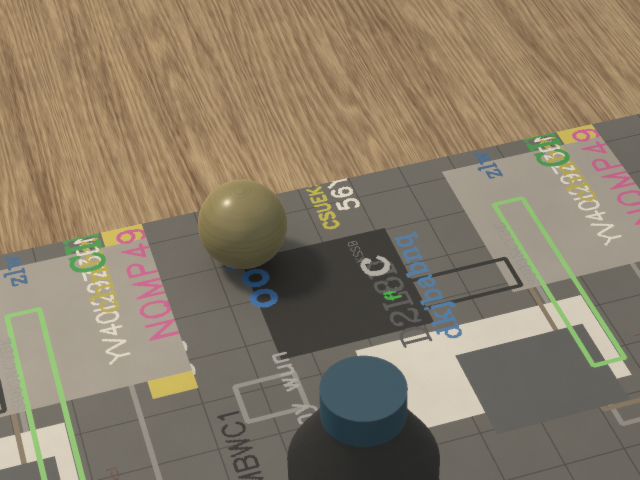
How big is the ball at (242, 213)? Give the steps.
Real size ≈ 4.2 cm
Endpoints: (242, 180), (242, 268)
Apparent size = 268 - 180 = 88 px
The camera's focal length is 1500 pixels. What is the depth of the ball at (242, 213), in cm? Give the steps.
Distance from the camera = focal length · real size / apparent size = 1500 · 4.2 / 88 = 71.6 cm
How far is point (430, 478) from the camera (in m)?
0.523
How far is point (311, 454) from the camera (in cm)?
52.0
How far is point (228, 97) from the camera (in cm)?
205.2
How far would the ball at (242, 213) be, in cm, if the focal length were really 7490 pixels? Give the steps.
Distance from the camera = focal length · real size / apparent size = 7490 · 4.2 / 88 = 357.5 cm
